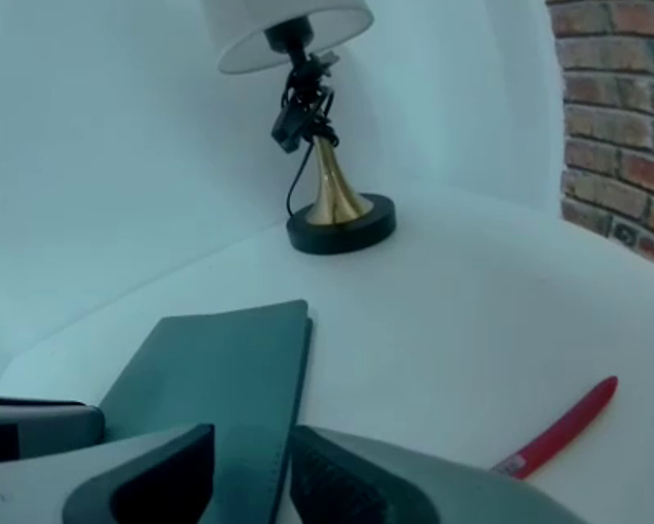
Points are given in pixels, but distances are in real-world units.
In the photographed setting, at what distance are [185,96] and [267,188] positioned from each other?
172 millimetres

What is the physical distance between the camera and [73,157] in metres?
0.21

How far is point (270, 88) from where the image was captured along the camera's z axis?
0.32 metres

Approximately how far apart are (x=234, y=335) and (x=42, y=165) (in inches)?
14.28

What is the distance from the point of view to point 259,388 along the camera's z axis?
12.4cm

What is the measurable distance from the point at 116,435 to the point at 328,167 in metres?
0.31

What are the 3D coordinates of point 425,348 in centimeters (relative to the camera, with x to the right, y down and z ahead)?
(6.2, 5.0, 14.9)

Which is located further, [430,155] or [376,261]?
[430,155]

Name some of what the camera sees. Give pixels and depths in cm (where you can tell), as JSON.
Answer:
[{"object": "notebook", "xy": [214, 371], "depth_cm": 12.8}, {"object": "red pen", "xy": [559, 427]}]

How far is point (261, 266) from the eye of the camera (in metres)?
0.28

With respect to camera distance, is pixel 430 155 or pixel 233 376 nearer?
pixel 233 376

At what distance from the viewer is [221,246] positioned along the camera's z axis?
1.160 feet

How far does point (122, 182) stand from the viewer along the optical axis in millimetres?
256

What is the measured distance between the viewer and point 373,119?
40.8 centimetres

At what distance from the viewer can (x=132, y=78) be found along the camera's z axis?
223 millimetres

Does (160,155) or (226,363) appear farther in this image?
(160,155)

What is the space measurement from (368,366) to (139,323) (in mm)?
253

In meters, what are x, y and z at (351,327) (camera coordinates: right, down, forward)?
(0.018, 0.045, 0.175)
